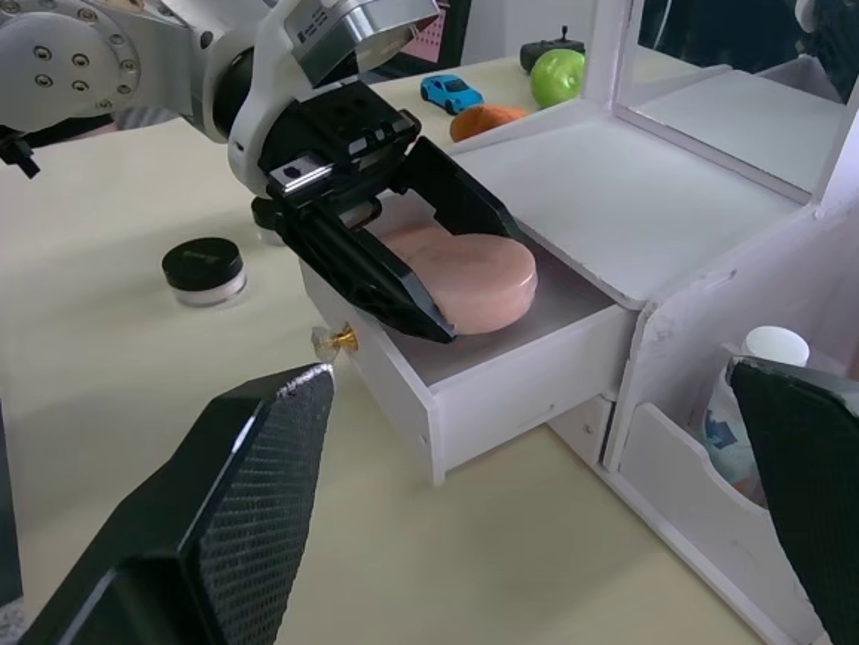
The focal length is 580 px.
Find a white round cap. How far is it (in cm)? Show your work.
Location: (780, 345)
Endpoints: (746, 338), (809, 351)
Span in pixels = sqrt((809 - 746)**2 + (351 - 338)**2) = 64 px
Real span ~ 2.5 cm
Distance from the camera = focal length * real span / span in pixels = 580 * 2.5 / 64 = 22.7 cm
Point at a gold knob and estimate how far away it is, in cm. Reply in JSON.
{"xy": [329, 342], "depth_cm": 25.4}
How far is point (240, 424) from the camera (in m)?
0.069
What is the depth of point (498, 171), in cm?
31.5
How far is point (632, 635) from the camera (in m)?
0.244
